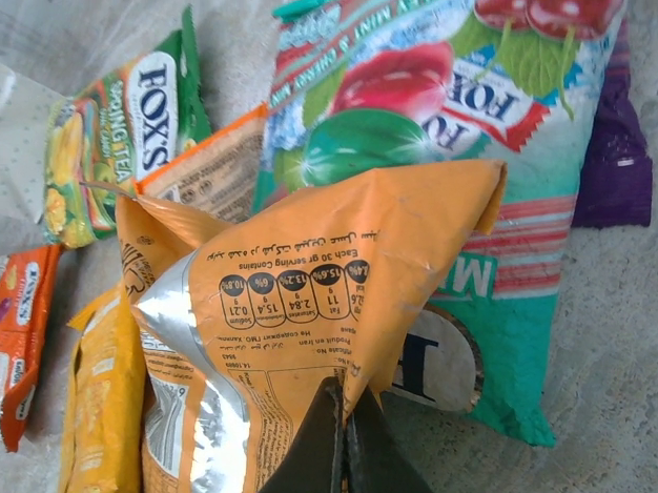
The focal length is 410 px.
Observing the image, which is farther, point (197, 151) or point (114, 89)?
point (114, 89)

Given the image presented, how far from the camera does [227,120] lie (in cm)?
24.5

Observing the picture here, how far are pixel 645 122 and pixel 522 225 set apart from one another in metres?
0.064

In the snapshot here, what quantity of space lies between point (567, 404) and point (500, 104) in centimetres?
8.8

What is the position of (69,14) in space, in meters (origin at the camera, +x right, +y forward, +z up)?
(-0.292, 0.463, 0.262)

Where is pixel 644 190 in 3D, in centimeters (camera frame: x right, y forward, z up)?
(9.1, 11.5, 1.6)

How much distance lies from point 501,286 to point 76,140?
291 mm

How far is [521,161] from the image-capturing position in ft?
0.339

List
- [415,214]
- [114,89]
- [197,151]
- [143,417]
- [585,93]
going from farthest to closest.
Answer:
[114,89]
[197,151]
[143,417]
[585,93]
[415,214]

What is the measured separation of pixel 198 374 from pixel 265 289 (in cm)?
5.2

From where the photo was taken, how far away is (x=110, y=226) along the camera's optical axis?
0.264 meters

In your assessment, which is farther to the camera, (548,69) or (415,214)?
(548,69)

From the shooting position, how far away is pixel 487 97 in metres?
0.107

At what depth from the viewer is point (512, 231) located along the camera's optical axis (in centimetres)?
10.3

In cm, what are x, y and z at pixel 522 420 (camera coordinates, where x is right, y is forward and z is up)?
(5.0, 10.3, -4.5)

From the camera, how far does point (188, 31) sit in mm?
266

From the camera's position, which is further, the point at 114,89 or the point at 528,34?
the point at 114,89

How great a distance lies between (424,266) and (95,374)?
0.151 metres

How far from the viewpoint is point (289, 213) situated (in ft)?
0.297

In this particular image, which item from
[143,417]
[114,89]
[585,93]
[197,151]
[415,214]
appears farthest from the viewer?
[114,89]

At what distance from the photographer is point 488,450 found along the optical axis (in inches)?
4.98

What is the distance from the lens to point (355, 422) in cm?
7.0

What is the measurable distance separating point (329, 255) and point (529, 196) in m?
0.056
